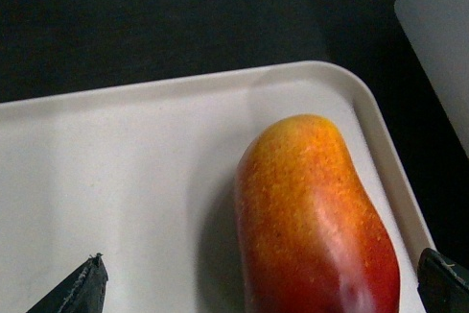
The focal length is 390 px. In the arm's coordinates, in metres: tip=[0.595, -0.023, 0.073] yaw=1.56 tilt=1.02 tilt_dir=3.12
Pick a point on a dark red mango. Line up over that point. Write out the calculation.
Dark red mango: pixel (317, 261)
Where the gripper would land: (253, 294)
Gap right in the image: about 0.022 m
Gap up in the image: about 0.009 m
Image right, in the arm's axes = (cos(yaw), sin(yaw)) = (cos(1.56), sin(1.56)) = (0.011, 1.000)
Image up, in the arm's axes = (-sin(yaw), cos(yaw)) = (-1.000, 0.011)
Move = gap right * image right + gap up * image up = 0.022 * (0.011, 1.000) + 0.009 * (-1.000, 0.011) = (-0.009, 0.022) m
Target = tip + move = (0.595, -0.023) + (-0.009, 0.022) = (0.586, -0.001) m
Length of the move = sqrt((-0.009)^2 + 0.022^2) = 0.024 m
Lined up before moving (within 0.02 m)? 0.024 >= 0.02, so no
